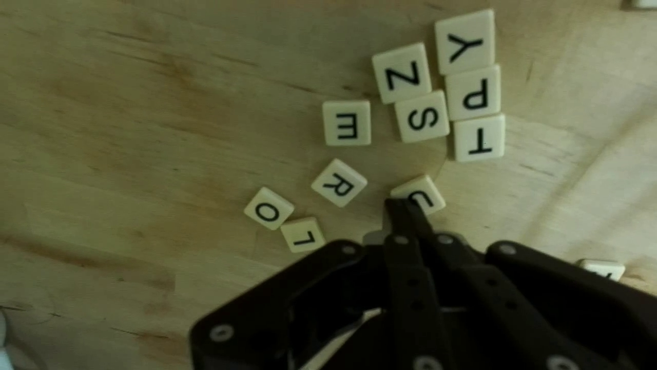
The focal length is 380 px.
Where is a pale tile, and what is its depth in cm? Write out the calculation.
Location: (423, 119)
Edge pixels: (398, 122), (447, 111)
Size in the image = √((447 − 398)² + (122 − 111)²) = 50 px
Real size ≈ 1.9 cm
Depth = focal length × real size ÷ size in the image = 380 × 1.9 ÷ 50 = 14.4 cm
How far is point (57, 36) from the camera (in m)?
0.148
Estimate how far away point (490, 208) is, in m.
0.172
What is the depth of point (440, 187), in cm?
16.9
